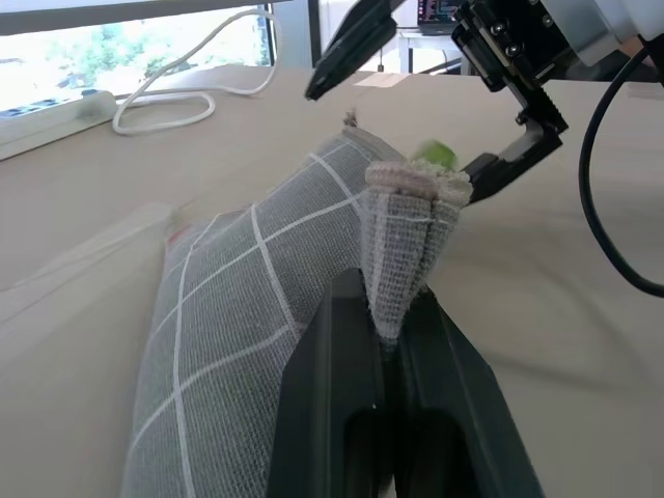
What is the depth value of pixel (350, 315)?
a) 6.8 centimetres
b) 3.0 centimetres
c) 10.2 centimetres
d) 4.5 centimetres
a)
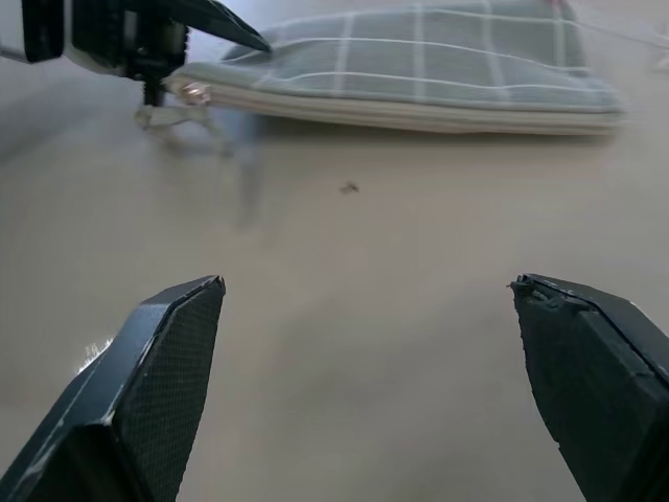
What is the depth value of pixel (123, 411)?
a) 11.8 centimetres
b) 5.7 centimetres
b)
